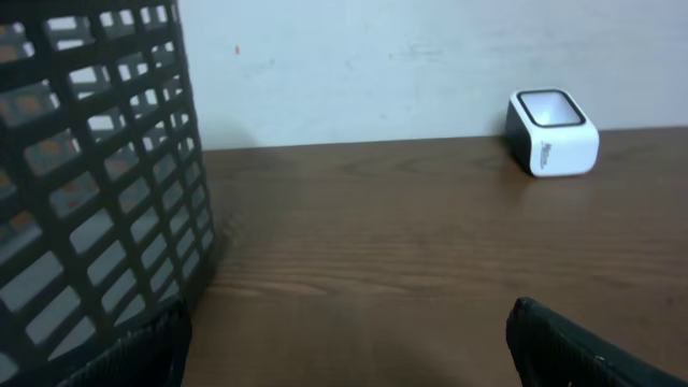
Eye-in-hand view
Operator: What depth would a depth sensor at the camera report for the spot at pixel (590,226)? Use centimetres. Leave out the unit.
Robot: 37.9
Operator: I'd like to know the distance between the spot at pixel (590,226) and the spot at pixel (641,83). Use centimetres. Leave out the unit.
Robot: 35.1
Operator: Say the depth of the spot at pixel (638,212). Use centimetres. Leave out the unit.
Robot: 39.4
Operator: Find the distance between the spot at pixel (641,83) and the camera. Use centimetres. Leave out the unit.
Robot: 55.9
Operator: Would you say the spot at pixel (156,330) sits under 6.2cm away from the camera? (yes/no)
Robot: No.
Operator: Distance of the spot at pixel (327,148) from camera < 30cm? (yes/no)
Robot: No.
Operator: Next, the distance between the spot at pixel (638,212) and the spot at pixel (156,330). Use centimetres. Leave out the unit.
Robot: 49.0
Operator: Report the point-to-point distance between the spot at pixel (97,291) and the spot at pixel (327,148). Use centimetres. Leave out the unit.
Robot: 44.3
